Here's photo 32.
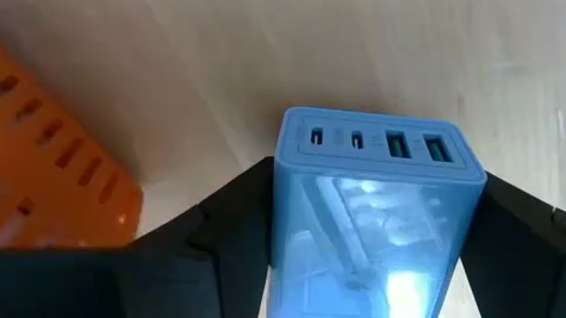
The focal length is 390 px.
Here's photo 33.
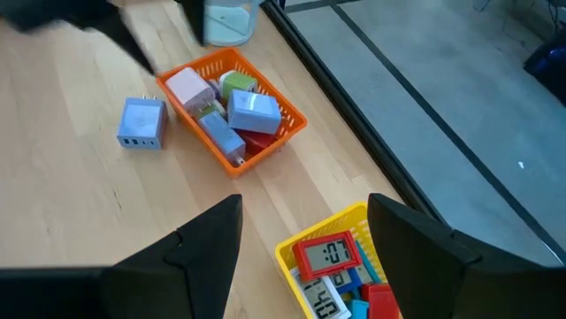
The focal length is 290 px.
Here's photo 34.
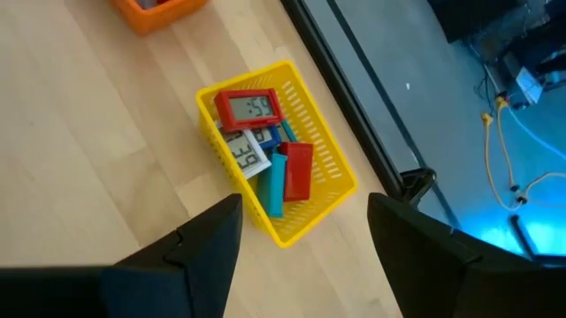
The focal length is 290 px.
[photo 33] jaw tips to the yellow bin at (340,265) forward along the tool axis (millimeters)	124
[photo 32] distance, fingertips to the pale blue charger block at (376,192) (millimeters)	30
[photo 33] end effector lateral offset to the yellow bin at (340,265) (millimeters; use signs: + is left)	-46
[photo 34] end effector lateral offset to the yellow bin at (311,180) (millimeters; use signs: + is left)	-24
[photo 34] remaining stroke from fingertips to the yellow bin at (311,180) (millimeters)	210
